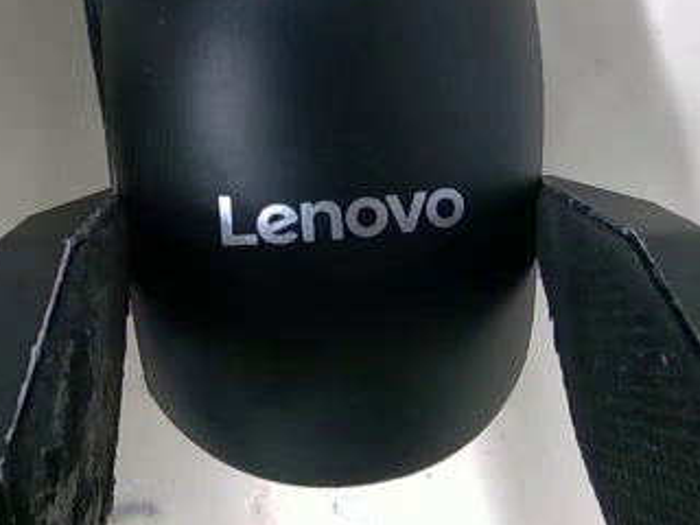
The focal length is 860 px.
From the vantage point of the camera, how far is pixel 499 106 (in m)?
0.094

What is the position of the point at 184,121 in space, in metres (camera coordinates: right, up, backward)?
(-0.018, 0.015, -0.090)

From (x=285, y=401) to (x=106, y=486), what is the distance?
0.067 ft

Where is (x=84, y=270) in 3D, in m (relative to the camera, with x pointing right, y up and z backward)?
(-0.024, -0.001, -0.077)

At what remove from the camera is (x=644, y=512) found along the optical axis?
78 millimetres

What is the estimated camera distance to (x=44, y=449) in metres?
0.063

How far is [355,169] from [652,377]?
0.033 metres

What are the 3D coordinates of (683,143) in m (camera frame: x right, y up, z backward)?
(0.057, 0.021, -0.154)

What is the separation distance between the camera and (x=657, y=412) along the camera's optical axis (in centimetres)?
7.4

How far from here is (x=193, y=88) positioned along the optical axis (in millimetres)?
90

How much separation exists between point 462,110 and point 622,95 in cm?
7.2

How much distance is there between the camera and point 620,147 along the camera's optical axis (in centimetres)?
15.3

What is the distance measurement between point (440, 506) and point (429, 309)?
73 millimetres

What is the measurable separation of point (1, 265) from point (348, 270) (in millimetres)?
34

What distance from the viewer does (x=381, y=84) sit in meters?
0.088

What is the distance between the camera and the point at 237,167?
0.289ft

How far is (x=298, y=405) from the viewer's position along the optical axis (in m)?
0.093
